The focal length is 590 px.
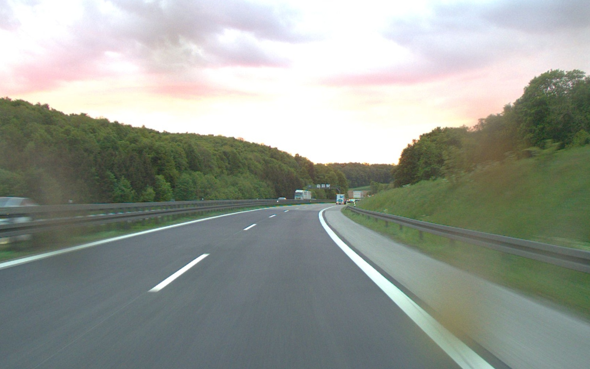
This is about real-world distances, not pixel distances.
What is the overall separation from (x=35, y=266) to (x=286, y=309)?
7.09 metres

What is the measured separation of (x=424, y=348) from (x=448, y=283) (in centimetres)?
481

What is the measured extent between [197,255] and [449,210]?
18.1m

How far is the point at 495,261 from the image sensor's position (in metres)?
12.2

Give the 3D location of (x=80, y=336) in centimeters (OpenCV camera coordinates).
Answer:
(-233, 157, 642)

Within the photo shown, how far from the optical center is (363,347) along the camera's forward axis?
6.13 metres

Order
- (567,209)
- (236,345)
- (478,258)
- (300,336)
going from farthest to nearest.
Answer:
(567,209), (478,258), (300,336), (236,345)

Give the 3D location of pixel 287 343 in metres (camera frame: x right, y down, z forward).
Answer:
(-0.08, 1.60, 6.24)

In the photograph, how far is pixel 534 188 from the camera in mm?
22892

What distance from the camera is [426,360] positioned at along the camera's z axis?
19.1 ft

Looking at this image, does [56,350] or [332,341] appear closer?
[56,350]

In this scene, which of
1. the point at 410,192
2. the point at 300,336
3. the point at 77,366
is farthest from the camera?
the point at 410,192

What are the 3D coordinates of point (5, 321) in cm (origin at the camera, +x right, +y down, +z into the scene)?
(-353, 159, 724)

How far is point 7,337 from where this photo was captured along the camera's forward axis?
6455 mm

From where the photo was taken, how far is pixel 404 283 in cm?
1075

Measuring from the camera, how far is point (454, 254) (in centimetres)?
1486

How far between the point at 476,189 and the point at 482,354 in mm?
25728

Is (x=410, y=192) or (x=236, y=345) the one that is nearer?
(x=236, y=345)

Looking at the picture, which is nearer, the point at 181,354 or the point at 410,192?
the point at 181,354

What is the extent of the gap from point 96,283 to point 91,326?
3471 mm

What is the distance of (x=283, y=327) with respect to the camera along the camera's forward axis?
6980mm

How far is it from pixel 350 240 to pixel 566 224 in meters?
7.99

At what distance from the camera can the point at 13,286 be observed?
32.4ft
